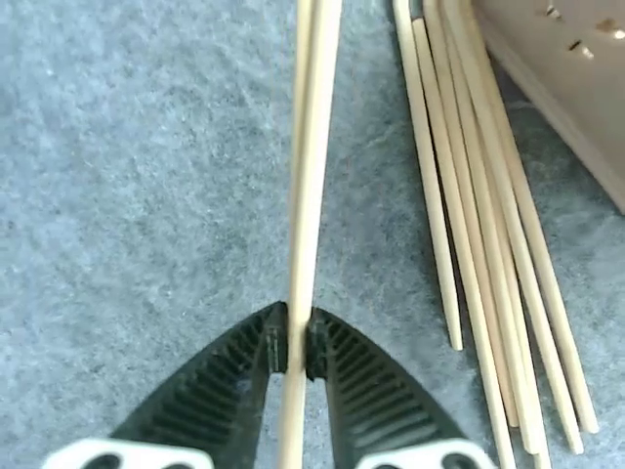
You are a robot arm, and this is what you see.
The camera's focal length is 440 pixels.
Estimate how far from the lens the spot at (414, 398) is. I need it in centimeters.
~9.0 centimeters
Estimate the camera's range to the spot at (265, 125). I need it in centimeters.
~17.3 centimeters
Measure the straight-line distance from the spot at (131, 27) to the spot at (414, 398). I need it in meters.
~0.167 meters
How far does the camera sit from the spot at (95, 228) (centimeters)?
~17.1 centimeters
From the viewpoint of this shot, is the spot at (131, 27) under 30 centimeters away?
yep
